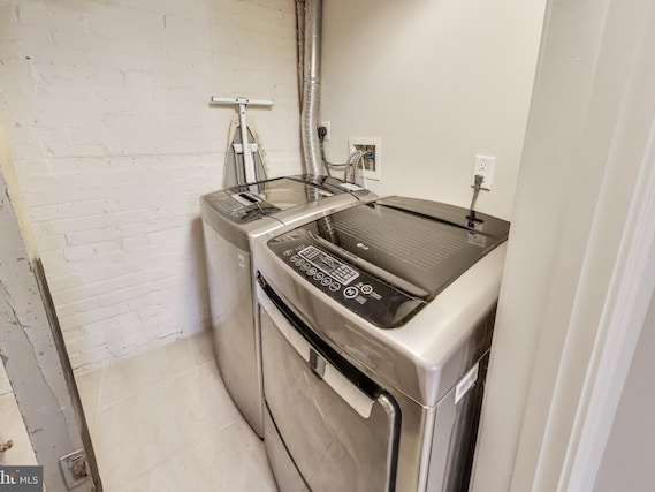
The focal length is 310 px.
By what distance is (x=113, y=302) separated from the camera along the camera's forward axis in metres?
1.69

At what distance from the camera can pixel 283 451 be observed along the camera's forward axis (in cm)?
103

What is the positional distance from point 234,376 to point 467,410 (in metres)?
1.10

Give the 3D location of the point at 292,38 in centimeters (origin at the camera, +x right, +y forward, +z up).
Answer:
(-20, 181, 120)

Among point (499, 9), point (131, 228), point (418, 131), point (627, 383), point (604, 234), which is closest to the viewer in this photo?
point (604, 234)

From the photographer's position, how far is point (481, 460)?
2.02ft

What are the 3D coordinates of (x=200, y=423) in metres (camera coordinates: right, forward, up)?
(-0.57, 1.43, -0.80)

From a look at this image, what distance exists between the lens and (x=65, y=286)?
1.55 m

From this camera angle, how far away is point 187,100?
1.59 meters

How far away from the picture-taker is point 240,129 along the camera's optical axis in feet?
5.78

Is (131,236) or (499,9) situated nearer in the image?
(499,9)

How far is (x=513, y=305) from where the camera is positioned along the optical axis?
48 centimetres

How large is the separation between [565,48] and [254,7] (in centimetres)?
177

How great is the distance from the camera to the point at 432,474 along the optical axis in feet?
1.92

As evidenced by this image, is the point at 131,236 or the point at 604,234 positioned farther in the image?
the point at 131,236

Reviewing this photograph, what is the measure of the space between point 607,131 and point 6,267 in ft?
3.54

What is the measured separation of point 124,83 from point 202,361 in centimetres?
146

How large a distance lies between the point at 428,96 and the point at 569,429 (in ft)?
3.97

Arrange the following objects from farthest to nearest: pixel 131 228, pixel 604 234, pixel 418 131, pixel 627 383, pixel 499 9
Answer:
1. pixel 131 228
2. pixel 418 131
3. pixel 499 9
4. pixel 627 383
5. pixel 604 234

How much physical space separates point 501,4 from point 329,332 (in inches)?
45.5

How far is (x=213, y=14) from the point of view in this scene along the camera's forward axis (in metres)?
1.55

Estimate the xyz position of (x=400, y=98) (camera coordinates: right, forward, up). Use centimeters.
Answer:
(33, 140, 66)

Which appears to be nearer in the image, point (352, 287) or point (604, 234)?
point (604, 234)
